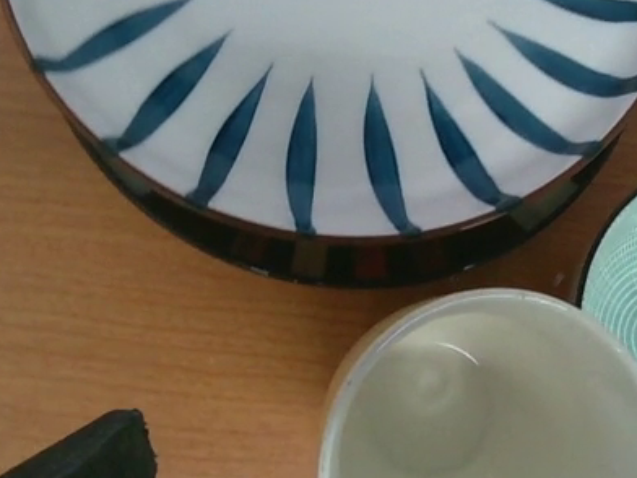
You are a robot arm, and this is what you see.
<question>Which half of the photo, left or right, would you crop off to keep the mug @ (493,464)?</question>
<answer>left</answer>
<question>A hand reaching in from which edge of the photo is less likely to knock the mug @ (493,464), right or left?</question>
<answer>left</answer>
